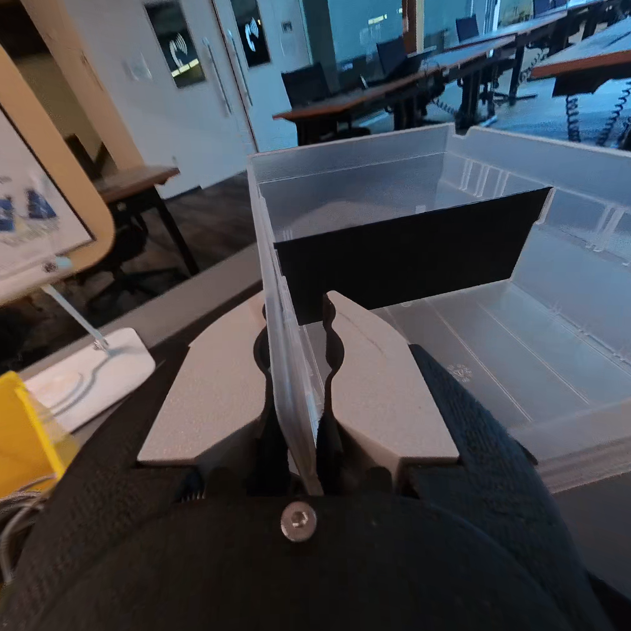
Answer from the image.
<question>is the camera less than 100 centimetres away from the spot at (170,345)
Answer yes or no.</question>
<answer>Yes.</answer>
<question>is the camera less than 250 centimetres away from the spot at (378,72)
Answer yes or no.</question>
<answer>No.</answer>
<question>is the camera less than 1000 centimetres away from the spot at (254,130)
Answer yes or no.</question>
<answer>Yes.</answer>
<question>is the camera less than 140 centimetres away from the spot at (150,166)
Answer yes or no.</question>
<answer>No.</answer>
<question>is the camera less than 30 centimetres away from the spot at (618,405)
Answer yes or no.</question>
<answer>Yes.</answer>
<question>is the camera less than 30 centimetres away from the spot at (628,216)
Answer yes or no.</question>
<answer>Yes.</answer>
